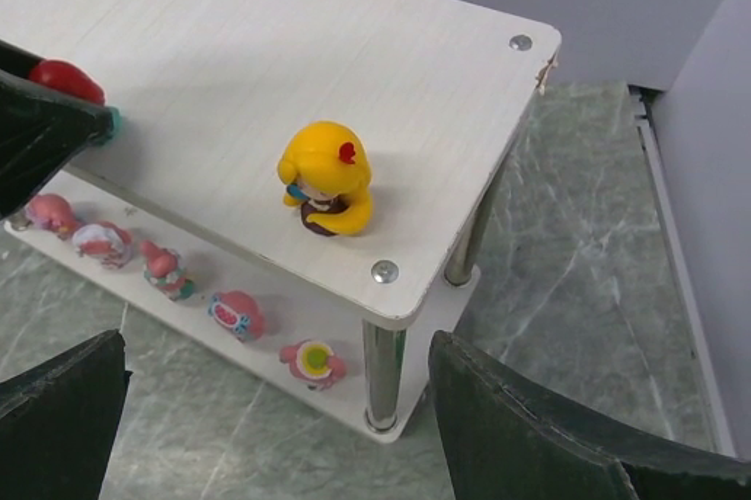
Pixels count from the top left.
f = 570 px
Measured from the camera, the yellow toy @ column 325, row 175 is 8.9 inches away.
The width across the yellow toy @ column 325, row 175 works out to 1.5 inches.
